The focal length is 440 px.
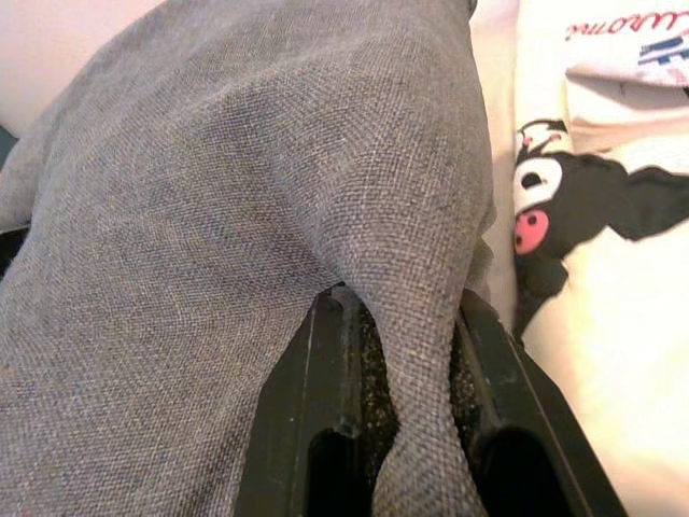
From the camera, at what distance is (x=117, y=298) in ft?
0.337

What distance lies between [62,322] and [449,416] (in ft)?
0.289

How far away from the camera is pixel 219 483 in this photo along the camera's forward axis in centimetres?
7.7

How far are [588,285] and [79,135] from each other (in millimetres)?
290

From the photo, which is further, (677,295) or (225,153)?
(677,295)

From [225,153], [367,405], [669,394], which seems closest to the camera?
[367,405]

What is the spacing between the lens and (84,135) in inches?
5.56

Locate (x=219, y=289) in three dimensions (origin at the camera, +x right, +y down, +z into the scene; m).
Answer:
(-0.030, 0.009, 0.106)

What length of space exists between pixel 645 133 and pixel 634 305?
164 millimetres

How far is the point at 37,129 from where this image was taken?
178 millimetres

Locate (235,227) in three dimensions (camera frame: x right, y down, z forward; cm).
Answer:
(-2.7, -0.6, 10.8)

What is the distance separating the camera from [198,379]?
0.302ft

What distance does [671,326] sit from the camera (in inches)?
9.44

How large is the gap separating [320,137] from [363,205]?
24 millimetres

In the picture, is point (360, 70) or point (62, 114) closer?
point (360, 70)

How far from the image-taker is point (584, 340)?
26.2cm

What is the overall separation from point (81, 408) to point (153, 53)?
13.4 centimetres

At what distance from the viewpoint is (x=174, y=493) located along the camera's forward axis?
0.075 meters

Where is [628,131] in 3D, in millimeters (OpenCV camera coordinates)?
(230, -98, 351)

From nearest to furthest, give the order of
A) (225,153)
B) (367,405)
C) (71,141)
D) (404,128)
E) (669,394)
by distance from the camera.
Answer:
(367,405)
(404,128)
(225,153)
(71,141)
(669,394)

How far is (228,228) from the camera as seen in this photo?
0.108 meters

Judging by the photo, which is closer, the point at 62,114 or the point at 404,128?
the point at 404,128

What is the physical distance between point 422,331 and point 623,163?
0.344m
